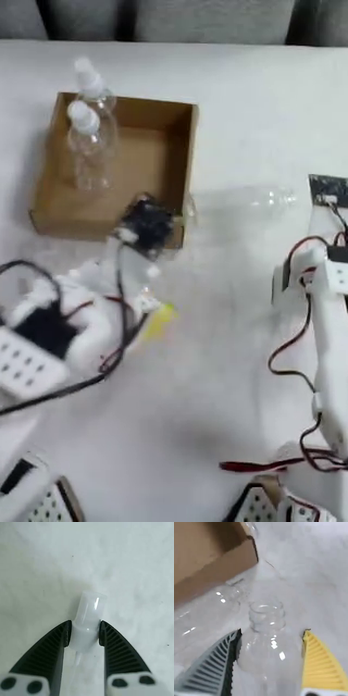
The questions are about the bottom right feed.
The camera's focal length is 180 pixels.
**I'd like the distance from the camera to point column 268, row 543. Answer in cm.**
approximately 20.7 centimeters

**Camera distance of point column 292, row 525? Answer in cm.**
approximately 20.7 centimeters

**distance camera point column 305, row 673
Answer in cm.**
approximately 9.0 centimeters

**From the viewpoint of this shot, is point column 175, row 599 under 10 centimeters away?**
no

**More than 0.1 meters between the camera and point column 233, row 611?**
yes

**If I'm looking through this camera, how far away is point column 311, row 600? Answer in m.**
approximately 0.190 meters

